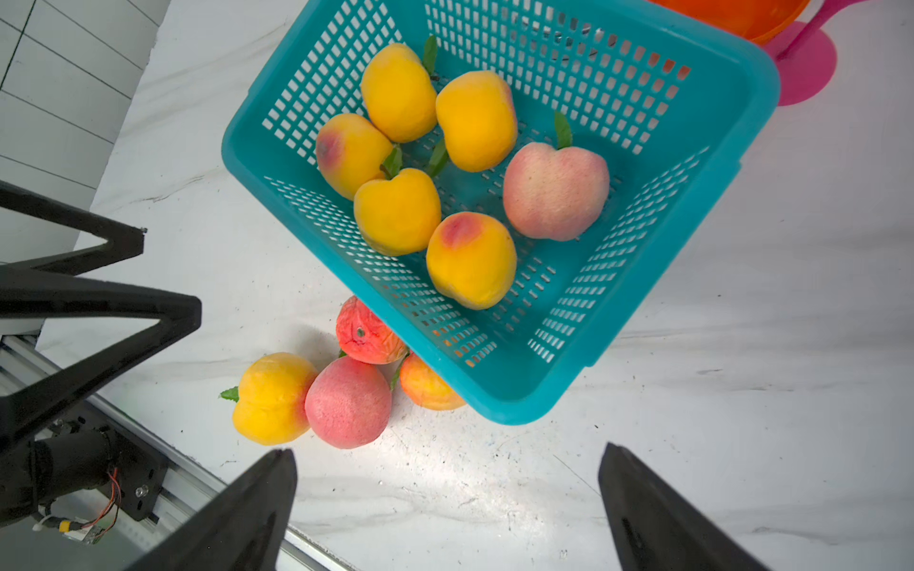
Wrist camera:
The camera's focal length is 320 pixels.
From the spot where the gripper fingertips meet, where is the yellow peach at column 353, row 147? I want three numbers in centimetres, along the camera axes x right, y up, z backward. -> (-8.6, 16.8, -19.7)
